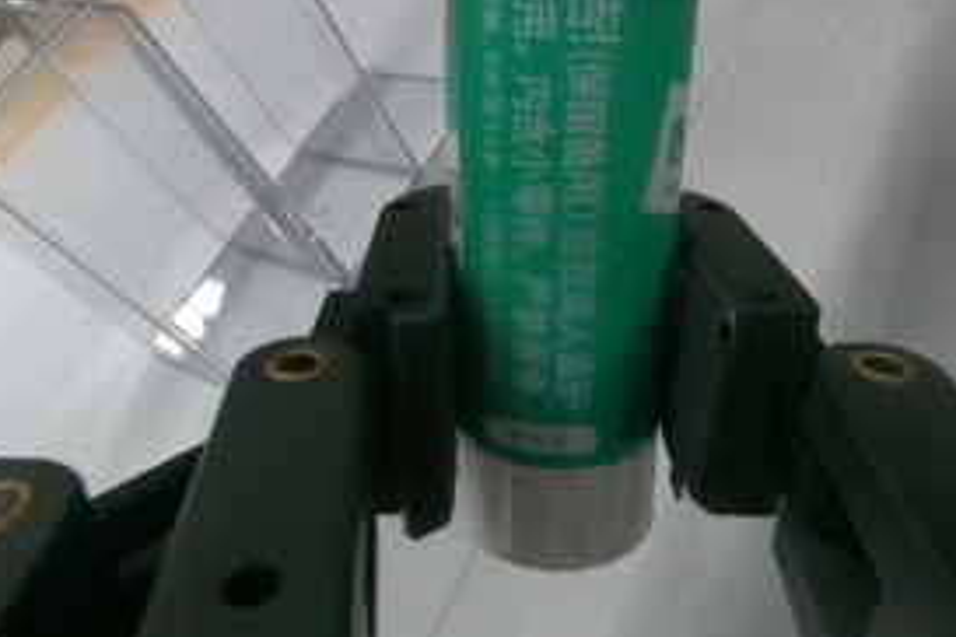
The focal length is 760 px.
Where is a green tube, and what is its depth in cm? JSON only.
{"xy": [572, 29], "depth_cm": 7.8}
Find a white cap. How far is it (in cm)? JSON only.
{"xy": [555, 519], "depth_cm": 9.9}
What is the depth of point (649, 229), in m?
0.088
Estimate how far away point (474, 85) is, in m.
0.084
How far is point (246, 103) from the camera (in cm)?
17.6
